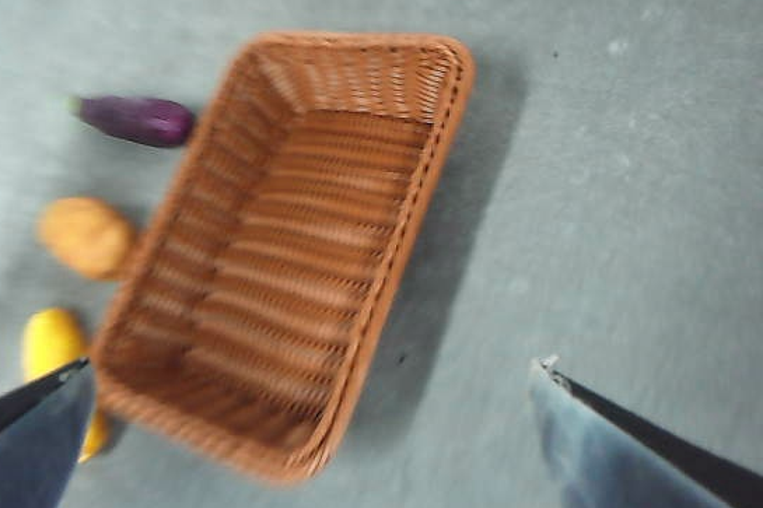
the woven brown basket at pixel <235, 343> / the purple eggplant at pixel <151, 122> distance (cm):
21.0
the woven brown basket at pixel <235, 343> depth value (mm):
448
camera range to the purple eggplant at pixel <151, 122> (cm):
53.1
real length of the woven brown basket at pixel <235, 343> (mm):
283
